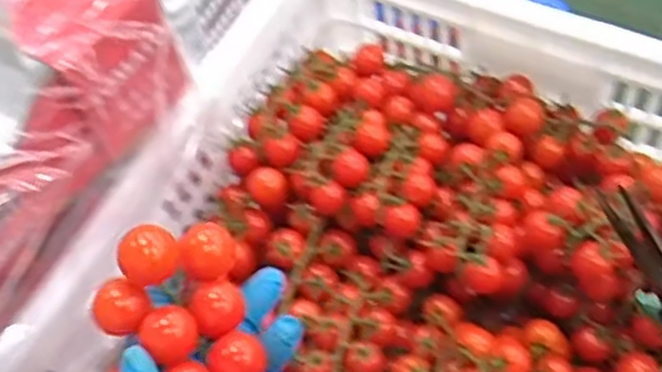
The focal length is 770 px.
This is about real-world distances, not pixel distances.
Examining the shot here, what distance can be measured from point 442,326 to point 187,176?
20.9cm

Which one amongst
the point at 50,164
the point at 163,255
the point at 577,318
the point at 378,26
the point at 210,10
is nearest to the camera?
the point at 163,255

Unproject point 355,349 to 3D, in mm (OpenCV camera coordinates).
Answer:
(17, 109, 516)

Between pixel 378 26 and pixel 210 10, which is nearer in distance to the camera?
pixel 378 26

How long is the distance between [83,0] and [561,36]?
31.6cm

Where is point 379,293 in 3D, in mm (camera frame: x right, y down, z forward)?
(34, 75, 541)

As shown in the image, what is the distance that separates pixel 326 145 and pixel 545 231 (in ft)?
0.58

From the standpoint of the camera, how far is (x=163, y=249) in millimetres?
325

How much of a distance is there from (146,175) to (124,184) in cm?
1.6

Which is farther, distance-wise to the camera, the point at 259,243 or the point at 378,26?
the point at 378,26

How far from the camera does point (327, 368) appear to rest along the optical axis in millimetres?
516

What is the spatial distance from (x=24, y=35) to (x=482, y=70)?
33.6cm

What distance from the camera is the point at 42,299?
500mm

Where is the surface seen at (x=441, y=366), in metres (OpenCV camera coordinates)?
(0.074, 0.119, 0.511)

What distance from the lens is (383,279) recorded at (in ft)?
1.81

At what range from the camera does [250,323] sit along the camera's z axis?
1.167 feet

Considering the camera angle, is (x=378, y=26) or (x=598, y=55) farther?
(x=378, y=26)

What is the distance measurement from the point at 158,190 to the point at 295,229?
104mm

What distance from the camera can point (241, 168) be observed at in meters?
0.59

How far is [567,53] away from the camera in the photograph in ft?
1.77

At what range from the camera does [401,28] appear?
2.048 feet

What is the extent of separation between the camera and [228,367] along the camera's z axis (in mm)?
328

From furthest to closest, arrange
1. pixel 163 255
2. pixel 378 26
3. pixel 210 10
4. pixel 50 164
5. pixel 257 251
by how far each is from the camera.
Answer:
pixel 210 10 → pixel 378 26 → pixel 257 251 → pixel 50 164 → pixel 163 255
